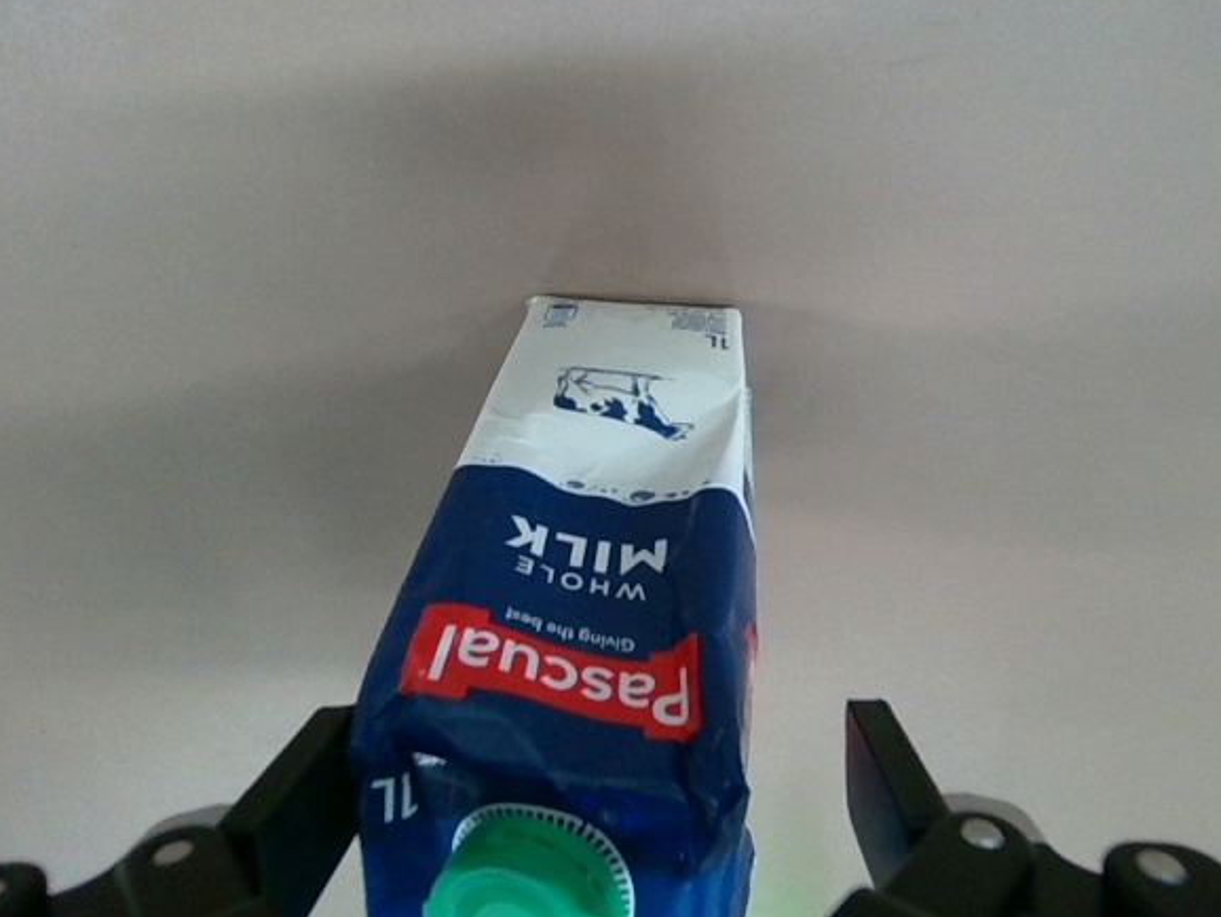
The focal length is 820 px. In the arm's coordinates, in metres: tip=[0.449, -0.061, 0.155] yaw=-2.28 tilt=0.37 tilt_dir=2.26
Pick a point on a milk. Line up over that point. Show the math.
Milk: pixel (592, 541)
Spot straight below the gripper: (653, 386)
Gap right in the image ≈ -0.006 m
Gap up in the image ≈ 0.019 m, after correcting for the viewing angle (in raw pixels, the point is below the landing spot)
Image right, in the arm's axes = (cos(yaw), sin(yaw)) = (cos(-2.28), sin(-2.28)) = (-0.651, -0.759)
Image up, in the arm's axes = (-sin(yaw), cos(yaw)) = (0.759, -0.651)
Move = gap right · image right + gap up · image up = -0.006 · (-0.651, -0.759) + 0.019 · (0.759, -0.651) = (0.018, -0.008) m
Target = tip + move = (0.449, -0.061) + (0.018, -0.008) = (0.467, -0.069) m
Length of the move = √(0.018² + (-0.008)²) = 0.01970 m
Lined up to begin with (within 0.02 m)? 0.01970 < 0.02, so yes
